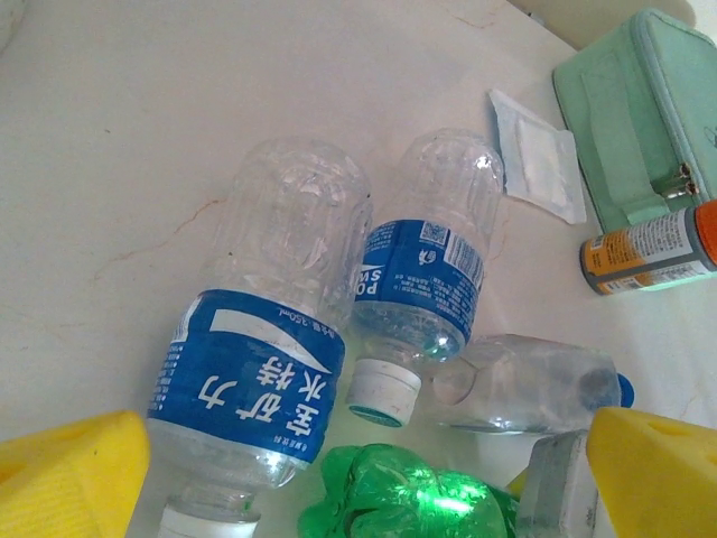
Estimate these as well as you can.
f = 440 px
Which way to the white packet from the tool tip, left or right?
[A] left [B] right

B

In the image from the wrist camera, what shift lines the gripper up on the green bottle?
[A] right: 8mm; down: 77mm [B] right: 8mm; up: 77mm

A

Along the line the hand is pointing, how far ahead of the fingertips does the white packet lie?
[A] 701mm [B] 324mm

B

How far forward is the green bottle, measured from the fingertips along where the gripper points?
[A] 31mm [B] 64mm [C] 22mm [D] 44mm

D

